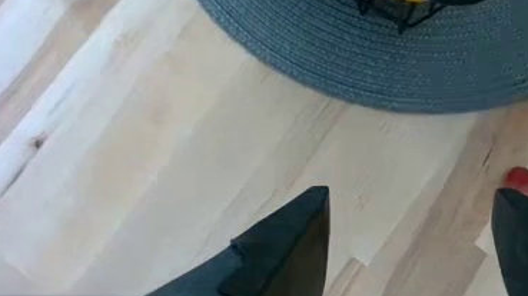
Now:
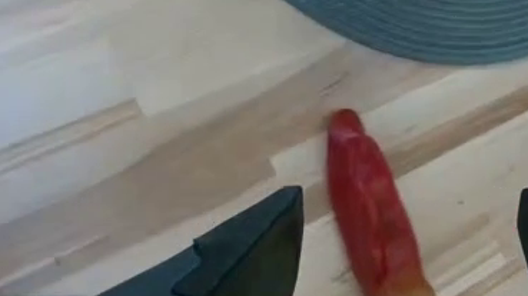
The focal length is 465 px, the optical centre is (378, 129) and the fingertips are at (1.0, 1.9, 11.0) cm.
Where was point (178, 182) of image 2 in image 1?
out of view
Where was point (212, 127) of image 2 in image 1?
[417, 245]
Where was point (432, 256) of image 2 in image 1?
out of view
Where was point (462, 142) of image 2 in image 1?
out of view
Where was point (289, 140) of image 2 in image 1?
[481, 221]
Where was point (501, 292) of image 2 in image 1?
out of view
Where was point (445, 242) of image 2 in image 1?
out of view
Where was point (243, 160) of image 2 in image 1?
[455, 257]
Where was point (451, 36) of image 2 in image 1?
out of view
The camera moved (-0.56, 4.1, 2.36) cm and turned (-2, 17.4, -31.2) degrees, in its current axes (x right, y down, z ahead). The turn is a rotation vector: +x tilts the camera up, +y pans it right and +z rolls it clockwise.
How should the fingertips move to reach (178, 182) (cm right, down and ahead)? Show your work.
Match in image 1: out of view, so can't triangulate
Depth: about 23.9 cm
Right of the camera = (x - centre x) * depth / focal length = (178 - 378) * 23.9 / 465 = -10.3 cm
Down from the camera = (y - centre y) * depth / focal length = (182 - 129) * 23.9 / 465 = 2.7 cm
From the fingertips = (right, down, depth) - fingertips = (-10.3, 2.7, 23.9) - (1.0, 1.9, 11.0) = (-11.3, 0.8, 12.9) cm
Would the fingertips close on that exact spot? no
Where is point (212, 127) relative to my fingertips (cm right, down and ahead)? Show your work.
Match in image 1: (417, 245)
Lens distortion: small
With the camera's turn undone = (417, 245) rotated by (2, -17.4, 31.2) degrees = (217, 198)
Shift in y = 198 - 127 = 71 px
Pixels from centre = 198 - 129 = 69 px
Depth = (focal length * move down - pixels from centre * move ahead) / shift = (465 * 4.1 - 69 * 2.36) / 71 = (1906.5 - 162.84) / 71 = 1743.66 / 71 = 24.6 cm
Right of the camera = (x - centre x) * depth / focal length = (212 - 378) * 24.6 / 465 = -8.8 cm
Down from the camera = (y - centre y) * depth / focal length = (127 - 129) * 24.6 / 465 = -0.1 cm
From the fingertips = (right, down, depth) - fingertips = (-8.8, -0.1, 24.6) - (1.0, 1.9, 11.0) = (-9.8, -2.0, 13.6) cm
Would the fingertips close on that exact spot? no
